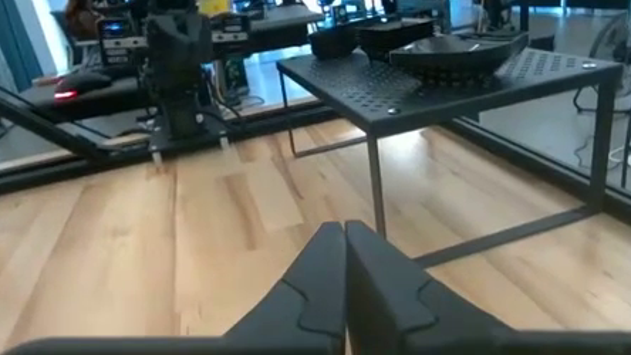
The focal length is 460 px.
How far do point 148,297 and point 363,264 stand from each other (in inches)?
14.46

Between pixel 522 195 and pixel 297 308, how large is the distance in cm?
46.2

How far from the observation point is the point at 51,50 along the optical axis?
13.910 feet

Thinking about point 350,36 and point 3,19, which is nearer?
point 350,36

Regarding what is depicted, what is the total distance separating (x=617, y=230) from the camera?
15.77 inches

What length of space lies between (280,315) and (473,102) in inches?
12.31

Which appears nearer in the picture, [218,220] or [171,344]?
[171,344]

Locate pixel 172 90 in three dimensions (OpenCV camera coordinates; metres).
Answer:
(-0.221, -0.135, 0.702)

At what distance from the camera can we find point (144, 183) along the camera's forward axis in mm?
644

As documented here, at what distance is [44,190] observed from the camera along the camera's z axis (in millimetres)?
671

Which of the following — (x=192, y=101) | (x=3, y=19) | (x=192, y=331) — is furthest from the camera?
(x=3, y=19)

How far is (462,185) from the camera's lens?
1.679 ft

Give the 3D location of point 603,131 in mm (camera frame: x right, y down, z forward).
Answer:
(245, -40, 398)

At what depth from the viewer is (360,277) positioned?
82 millimetres

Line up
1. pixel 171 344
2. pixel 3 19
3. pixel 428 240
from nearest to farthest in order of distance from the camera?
pixel 171 344 → pixel 428 240 → pixel 3 19

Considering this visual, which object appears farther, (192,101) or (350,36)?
(192,101)

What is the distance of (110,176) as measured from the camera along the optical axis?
0.688 meters

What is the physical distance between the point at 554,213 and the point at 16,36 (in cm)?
494.9

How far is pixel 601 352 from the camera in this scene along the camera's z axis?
37 millimetres

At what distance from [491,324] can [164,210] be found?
0.534 metres

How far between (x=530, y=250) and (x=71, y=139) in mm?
634

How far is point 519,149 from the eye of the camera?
0.533m

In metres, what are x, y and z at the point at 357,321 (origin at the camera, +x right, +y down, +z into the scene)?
(0.008, 0.026, 0.085)
